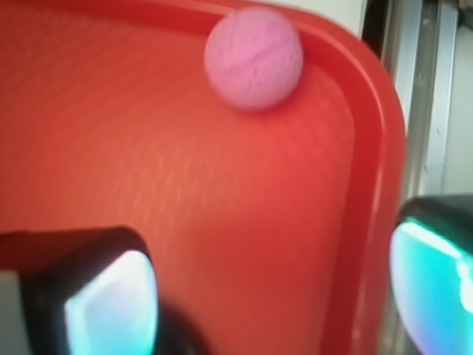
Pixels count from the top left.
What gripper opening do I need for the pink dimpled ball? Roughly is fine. My estimate is 0.04 metres.
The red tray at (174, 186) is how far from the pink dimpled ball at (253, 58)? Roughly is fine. I'd say 0.07 metres.
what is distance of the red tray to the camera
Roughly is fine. Estimated at 0.15 metres.
